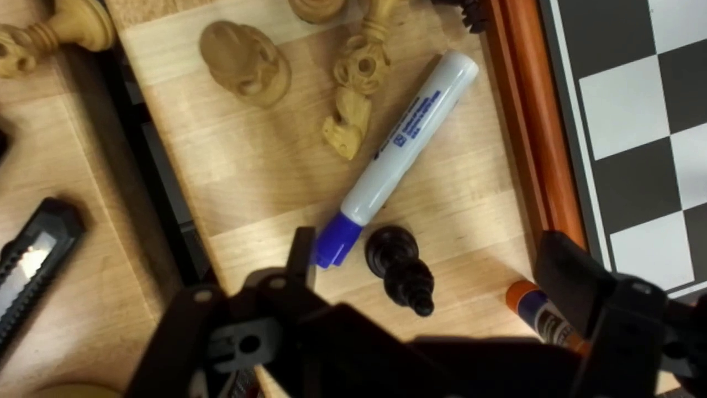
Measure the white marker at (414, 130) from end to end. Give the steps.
Physical span ≈ 12.0 cm
Opposite edges: (321, 266), (466, 56)
Span in pixels = √((466 − 321)² + (266 − 56)²) = 255 px
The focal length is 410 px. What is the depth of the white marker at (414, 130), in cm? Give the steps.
Depth = focal length × physical span ÷ span in pixels = 410 × 12.0 ÷ 255 = 19.3 cm
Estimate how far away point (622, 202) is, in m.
0.200
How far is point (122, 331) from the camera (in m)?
0.214
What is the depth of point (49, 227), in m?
0.191
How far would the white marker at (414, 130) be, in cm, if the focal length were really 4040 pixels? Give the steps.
Depth = focal length × physical span ÷ span in pixels = 4040 × 12.0 ÷ 255 = 190.1 cm
